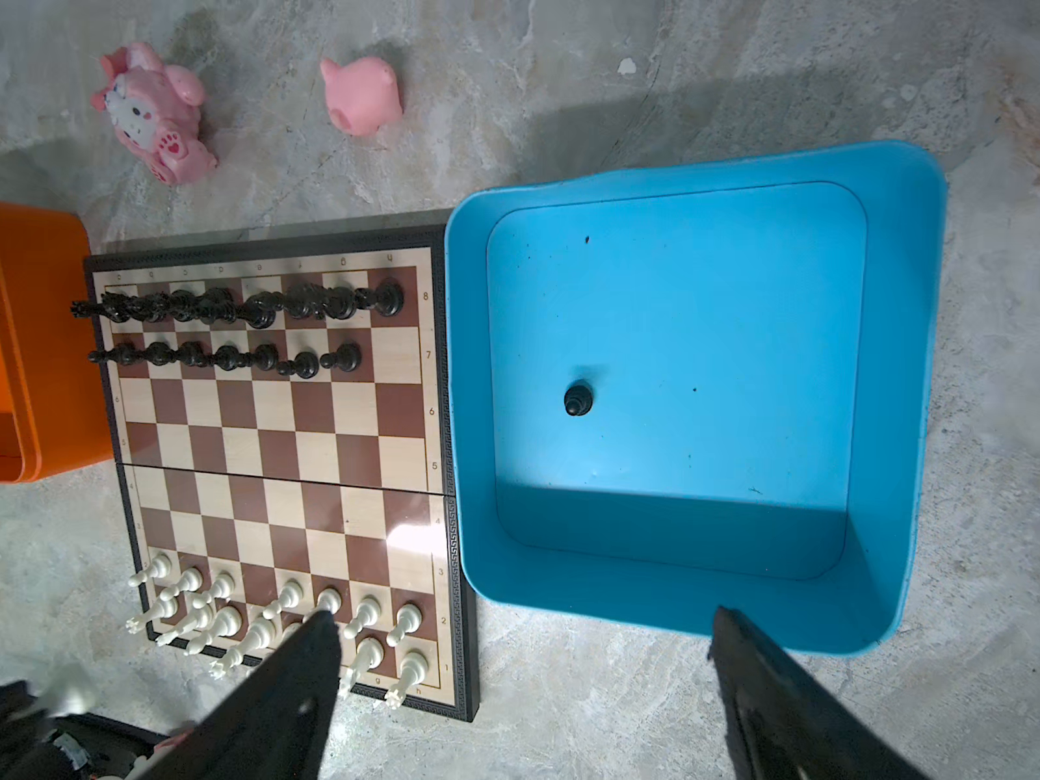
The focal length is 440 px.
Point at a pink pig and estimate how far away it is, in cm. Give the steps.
Position in the image: (152, 99)
Opposite edges: (120, 140), (199, 81)
Span in pixels = √((199 − 120)² + (140 − 81)²) = 99 px
Real span ≈ 5.8 cm
Distance = focal length × real span ÷ span in pixels = 440 × 5.8 ÷ 99 = 25.8 cm
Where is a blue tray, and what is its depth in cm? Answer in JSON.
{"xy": [728, 290], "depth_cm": 21.6}
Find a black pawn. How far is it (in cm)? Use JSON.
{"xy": [347, 355], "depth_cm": 25.7}
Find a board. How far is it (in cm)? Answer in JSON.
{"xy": [286, 478], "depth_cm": 29.2}
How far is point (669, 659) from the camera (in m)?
0.255
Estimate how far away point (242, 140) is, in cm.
28.3
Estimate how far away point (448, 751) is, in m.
0.309
